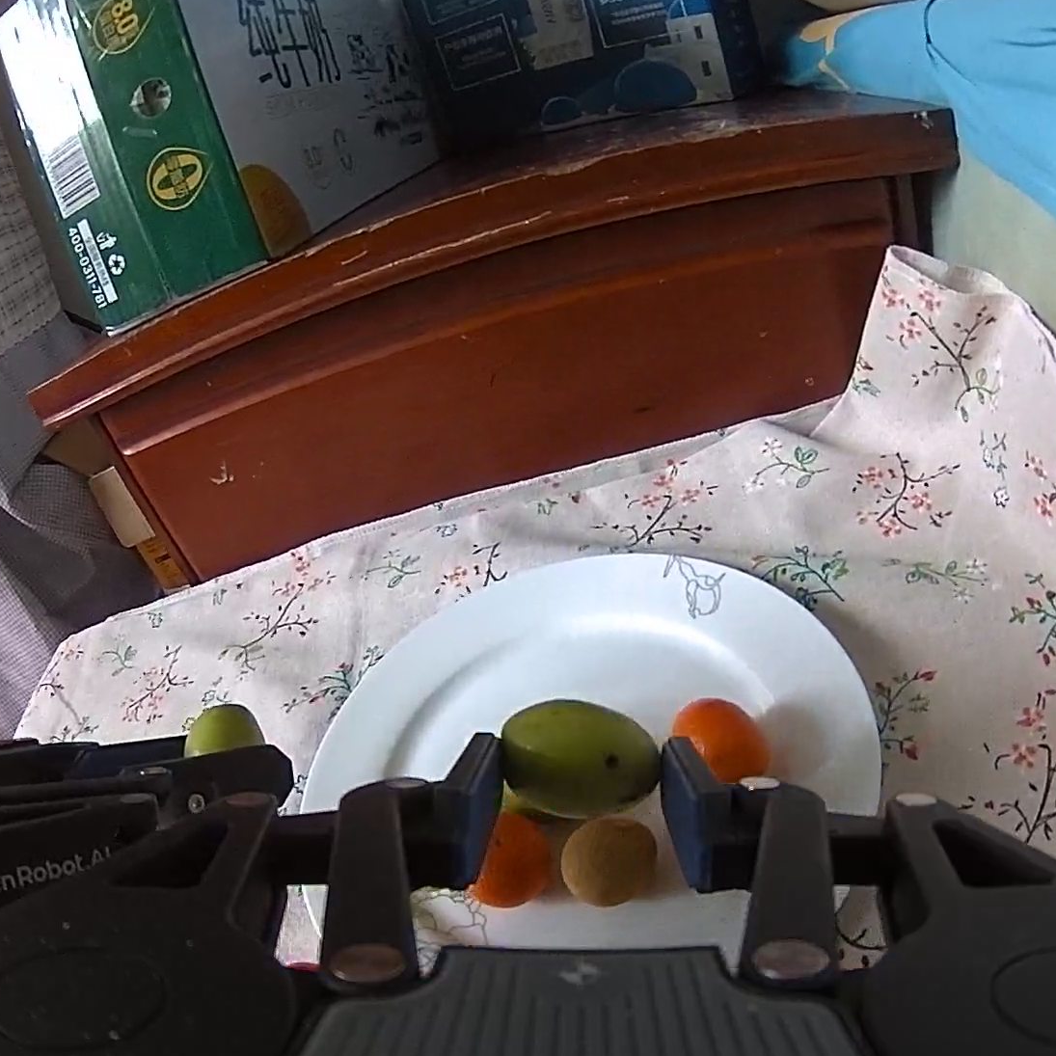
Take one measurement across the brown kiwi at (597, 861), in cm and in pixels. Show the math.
Real size ~ 2.8 cm
Edge pixels: (560, 861), (658, 861)
Size in pixels = 658 - 560 = 98 px
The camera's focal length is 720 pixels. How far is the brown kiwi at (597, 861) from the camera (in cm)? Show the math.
Distance = focal length * real size / size in pixels = 720 * 2.8 / 98 = 20.6 cm
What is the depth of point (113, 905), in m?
0.057
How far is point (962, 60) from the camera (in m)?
0.204
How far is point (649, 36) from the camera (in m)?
0.378
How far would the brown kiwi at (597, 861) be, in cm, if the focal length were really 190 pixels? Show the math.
Distance = focal length * real size / size in pixels = 190 * 2.8 / 98 = 5.4 cm
